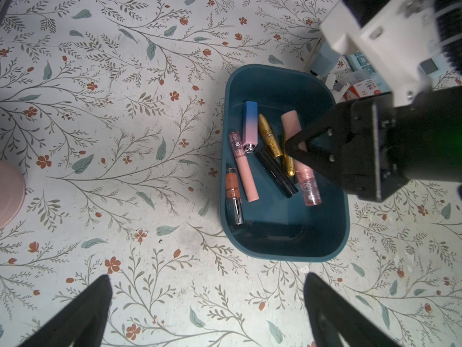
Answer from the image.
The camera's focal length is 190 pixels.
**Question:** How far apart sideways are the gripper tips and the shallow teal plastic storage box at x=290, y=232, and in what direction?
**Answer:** 12.6 cm to the right.

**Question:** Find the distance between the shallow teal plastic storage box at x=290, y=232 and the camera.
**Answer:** 29.0 cm.

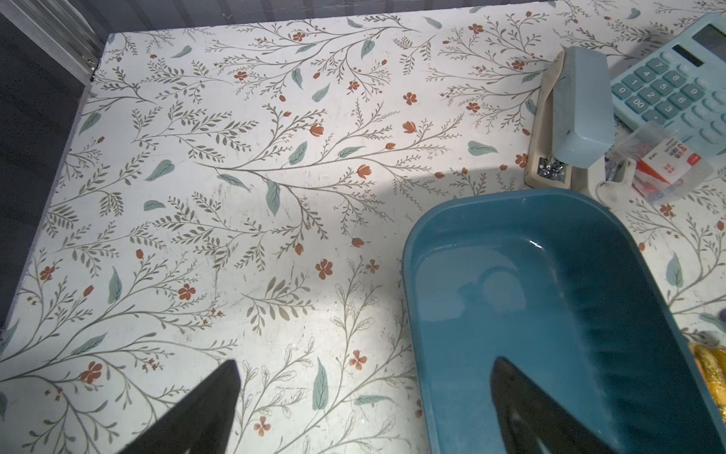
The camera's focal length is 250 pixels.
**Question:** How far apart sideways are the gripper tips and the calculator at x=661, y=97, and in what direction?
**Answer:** 32.7 cm to the right.

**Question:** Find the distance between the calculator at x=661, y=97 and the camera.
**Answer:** 27.7 cm.

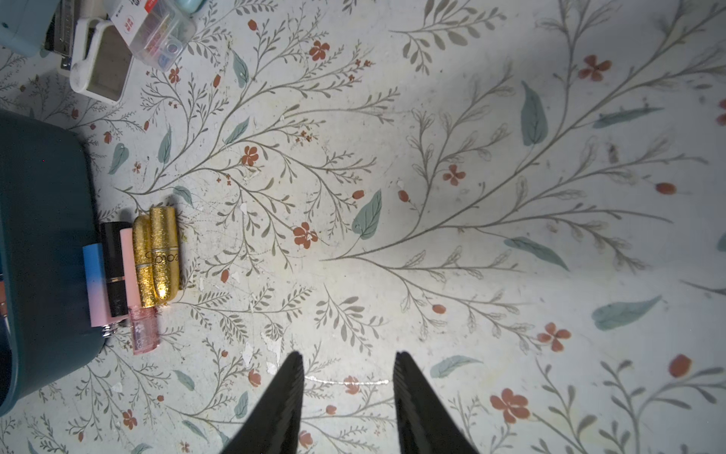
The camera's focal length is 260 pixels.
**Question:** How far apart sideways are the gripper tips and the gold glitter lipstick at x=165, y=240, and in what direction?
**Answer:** 15.7 cm to the left.

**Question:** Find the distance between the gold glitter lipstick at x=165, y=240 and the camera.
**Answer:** 21.3 cm.

